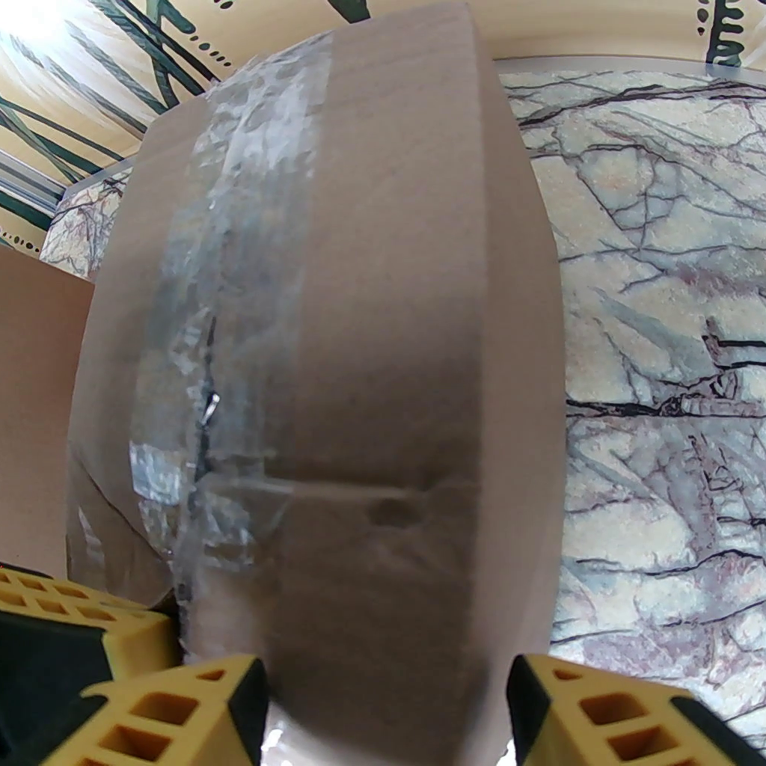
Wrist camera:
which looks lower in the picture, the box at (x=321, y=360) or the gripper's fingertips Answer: the gripper's fingertips
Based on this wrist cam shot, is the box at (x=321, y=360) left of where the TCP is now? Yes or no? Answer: yes
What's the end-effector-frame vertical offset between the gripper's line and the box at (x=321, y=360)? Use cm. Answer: up 4.4cm
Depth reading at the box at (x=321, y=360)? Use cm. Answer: 9.9cm
